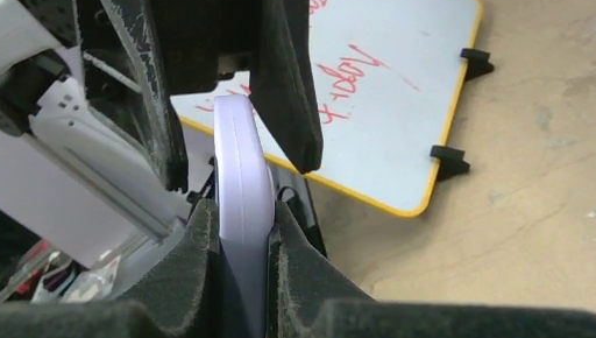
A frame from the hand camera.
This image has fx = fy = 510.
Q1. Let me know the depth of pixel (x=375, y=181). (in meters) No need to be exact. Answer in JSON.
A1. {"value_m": 0.49}

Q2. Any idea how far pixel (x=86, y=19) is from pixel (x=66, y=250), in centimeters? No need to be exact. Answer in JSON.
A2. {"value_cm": 103}

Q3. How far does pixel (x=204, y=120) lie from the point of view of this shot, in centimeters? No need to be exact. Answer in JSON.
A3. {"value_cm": 49}

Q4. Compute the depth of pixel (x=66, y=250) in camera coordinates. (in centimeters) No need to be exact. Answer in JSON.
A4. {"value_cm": 109}

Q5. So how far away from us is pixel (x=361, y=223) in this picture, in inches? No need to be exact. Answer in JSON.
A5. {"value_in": 22}

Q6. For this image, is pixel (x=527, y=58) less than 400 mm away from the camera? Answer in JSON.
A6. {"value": false}

